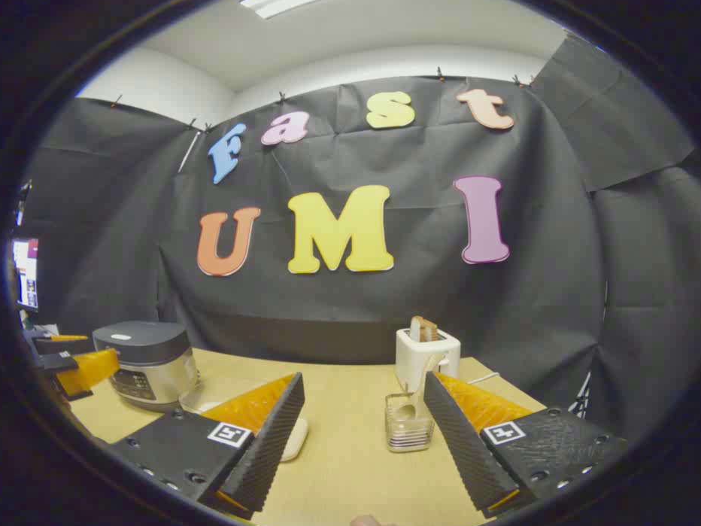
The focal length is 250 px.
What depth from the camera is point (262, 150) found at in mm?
965

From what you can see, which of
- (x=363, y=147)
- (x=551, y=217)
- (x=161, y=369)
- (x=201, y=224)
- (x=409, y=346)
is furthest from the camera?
(x=201, y=224)

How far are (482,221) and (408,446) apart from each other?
0.667 meters

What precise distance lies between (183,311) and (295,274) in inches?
25.36

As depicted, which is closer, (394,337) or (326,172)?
(394,337)

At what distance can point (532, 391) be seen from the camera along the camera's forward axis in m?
0.538

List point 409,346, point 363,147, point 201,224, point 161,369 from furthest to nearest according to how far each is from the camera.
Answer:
point 201,224 > point 363,147 > point 409,346 > point 161,369

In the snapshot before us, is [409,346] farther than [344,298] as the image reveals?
No

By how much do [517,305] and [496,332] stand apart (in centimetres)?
11.8

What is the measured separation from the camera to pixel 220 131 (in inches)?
43.02

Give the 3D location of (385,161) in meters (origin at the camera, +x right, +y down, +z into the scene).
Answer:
(0.119, -0.406, 0.796)

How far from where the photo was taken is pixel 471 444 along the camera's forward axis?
0.058 m

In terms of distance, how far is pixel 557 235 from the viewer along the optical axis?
0.581 meters

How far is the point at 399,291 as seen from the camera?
2.347 feet

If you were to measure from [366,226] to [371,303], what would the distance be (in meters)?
0.272

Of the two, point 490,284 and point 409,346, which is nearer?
point 409,346

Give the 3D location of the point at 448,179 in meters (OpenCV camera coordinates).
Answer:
(0.309, -0.311, 0.711)

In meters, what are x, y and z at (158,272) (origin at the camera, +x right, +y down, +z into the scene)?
(-0.974, 0.024, 0.971)

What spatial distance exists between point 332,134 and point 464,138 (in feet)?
1.648

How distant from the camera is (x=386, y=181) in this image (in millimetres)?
776

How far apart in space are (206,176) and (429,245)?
1.111m

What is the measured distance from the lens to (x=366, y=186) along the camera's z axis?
0.790m

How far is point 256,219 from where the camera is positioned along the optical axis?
0.905 meters
